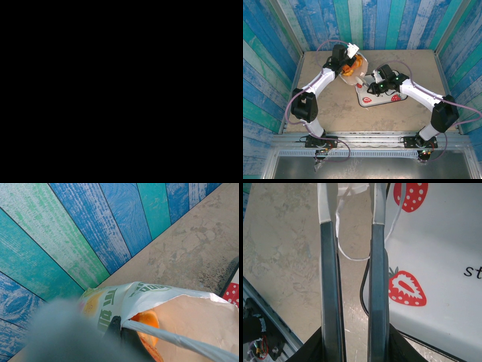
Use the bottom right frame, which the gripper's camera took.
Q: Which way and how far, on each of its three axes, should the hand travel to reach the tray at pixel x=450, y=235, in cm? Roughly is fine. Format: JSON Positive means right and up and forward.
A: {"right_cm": 12, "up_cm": 3, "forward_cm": 13}
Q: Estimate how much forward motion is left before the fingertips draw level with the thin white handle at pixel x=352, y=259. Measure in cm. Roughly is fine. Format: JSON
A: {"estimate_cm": 18}
